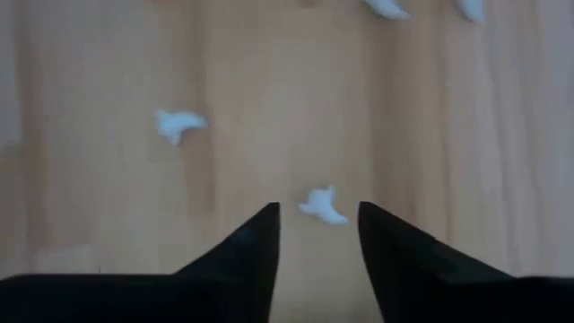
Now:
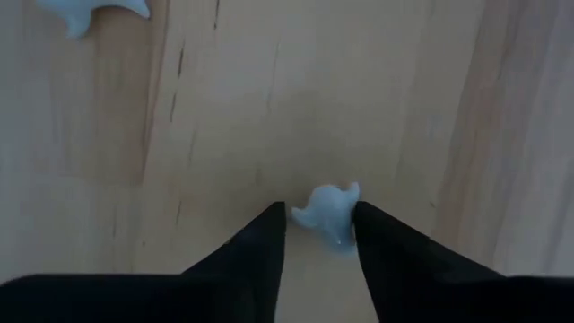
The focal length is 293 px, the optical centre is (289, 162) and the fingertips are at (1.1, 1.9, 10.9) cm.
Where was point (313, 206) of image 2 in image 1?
[311, 202]
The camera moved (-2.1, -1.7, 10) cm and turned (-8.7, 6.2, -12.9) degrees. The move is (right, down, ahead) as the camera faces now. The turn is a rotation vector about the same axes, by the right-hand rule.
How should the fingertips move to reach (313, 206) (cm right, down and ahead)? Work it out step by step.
In image 1: (311, 202)
Lens distortion: small
Without the rotation = (311, 202) rotated by (8.7, -6.2, 12.9) degrees = (275, 158)
Disparity in y = 158 − 206 = -48 px
Pixels from centre = 158 − 162 = -4 px
Depth = (focal length × move down − pixels from centre × move ahead) ÷ disparity = (293 × (-1.7) − (-4) × 10) ÷ (-48) = (-498.1 − (-40)) ÷ (-48) = -458.1 ÷ (-48) = 9.5 cm
Right of the camera = (x − centre x) × depth ÷ focal length = (313 − 289) × 9.5 ÷ 293 = 0.8 cm
Down from the camera = (y − centre y) × depth ÷ focal length = (206 − 162) × 9.5 ÷ 293 = 1.4 cm
From the fingertips = (right, down, depth) − fingertips = (0.8, 1.4, 9.5) − (1.1, 1.9, 10.9) = (-0.3, -0.5, -1.4) cm
Would the fingertips close on that exact spot? yes
